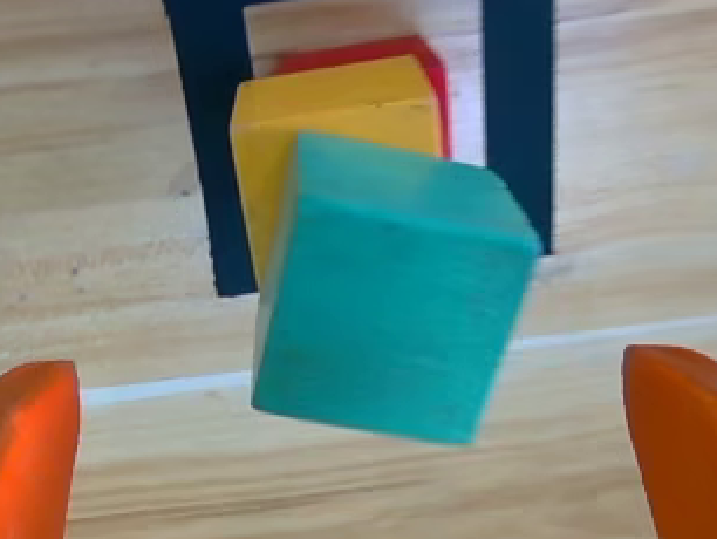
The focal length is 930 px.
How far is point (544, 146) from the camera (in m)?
0.261
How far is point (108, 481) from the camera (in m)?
0.314
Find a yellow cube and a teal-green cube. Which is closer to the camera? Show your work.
Yellow cube: pixel (378, 101), depth ≈ 17.9 cm
Teal-green cube: pixel (404, 254), depth ≈ 14.7 cm
Depths: 14.7 < 17.9
Answer: teal-green cube
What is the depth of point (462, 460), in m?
0.311
